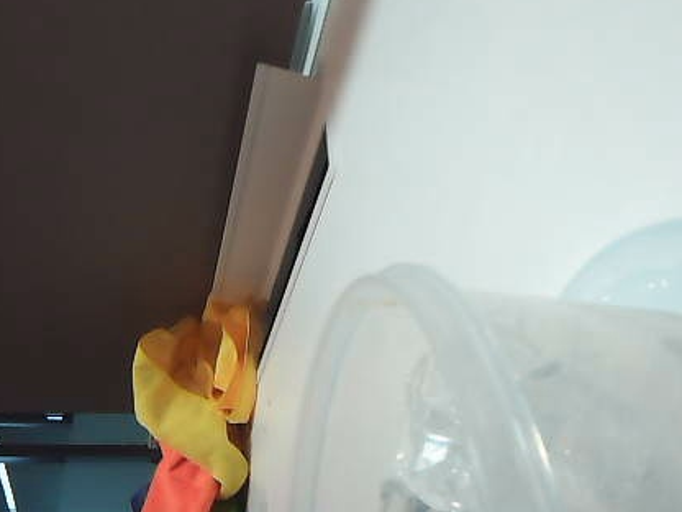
<question>Depth to the tub seen at (522, 434), please. Answer in a sentence.</question>
<answer>It's roughly 97 mm from the lens.</answer>
<question>Which is the closer of the two, the spot at pixel (422, 486) or the spot at pixel (489, 48)? Tell me briefly.</question>
<answer>Going with the spot at pixel (422, 486).</answer>
<question>Along the viewing direction, how far away is the spot at pixel (223, 128)? Answer in a sentence.</question>
<answer>That's 684 mm.</answer>
<question>Depth check: which is nearer the camera, the spot at pixel (495, 381) or the spot at pixel (30, 205)? Answer in a sentence.</question>
<answer>The nearer one is the spot at pixel (495, 381).</answer>
